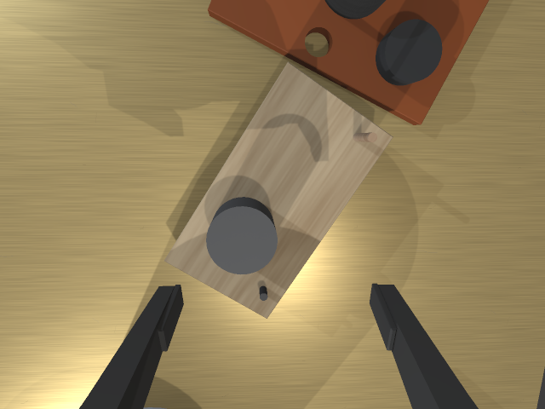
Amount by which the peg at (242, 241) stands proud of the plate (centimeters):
2.8
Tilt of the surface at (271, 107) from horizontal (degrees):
0
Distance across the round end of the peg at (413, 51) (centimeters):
3.5
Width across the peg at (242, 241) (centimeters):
3.8
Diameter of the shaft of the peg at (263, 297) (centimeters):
0.5
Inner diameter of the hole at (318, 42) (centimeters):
1.8
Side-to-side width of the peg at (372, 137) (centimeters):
0.5
